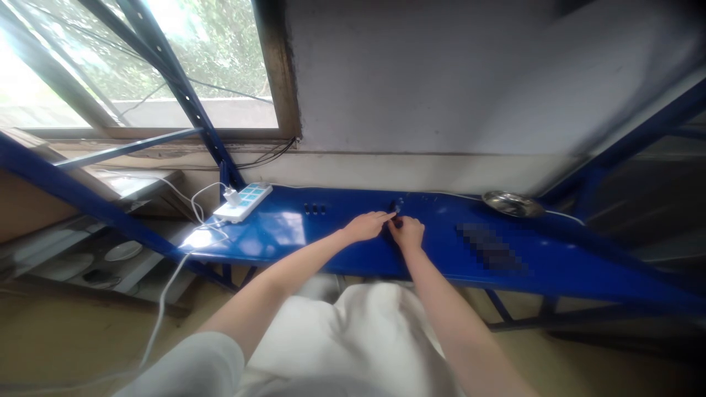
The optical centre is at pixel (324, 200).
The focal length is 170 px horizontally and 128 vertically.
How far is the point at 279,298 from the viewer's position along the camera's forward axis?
255 mm

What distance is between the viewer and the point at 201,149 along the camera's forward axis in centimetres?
64.9

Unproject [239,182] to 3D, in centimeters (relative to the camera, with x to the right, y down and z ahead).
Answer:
(-34.9, -9.9, 71.2)

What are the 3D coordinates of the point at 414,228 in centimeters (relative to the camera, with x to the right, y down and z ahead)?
(22.1, 9.0, 42.1)

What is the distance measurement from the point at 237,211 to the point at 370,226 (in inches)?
16.06

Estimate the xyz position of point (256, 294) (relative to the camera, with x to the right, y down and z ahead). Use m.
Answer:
(-0.086, 0.159, 0.222)

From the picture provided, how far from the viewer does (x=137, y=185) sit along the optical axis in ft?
2.01

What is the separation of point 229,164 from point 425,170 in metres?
0.72

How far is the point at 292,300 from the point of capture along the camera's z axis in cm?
40.7

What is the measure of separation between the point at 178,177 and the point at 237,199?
0.41 meters

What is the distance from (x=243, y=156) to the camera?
642 mm

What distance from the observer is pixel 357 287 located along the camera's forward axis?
1.213 ft

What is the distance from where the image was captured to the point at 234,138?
23.91 inches

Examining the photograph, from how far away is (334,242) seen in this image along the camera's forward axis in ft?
1.16

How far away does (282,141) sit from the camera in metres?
0.59
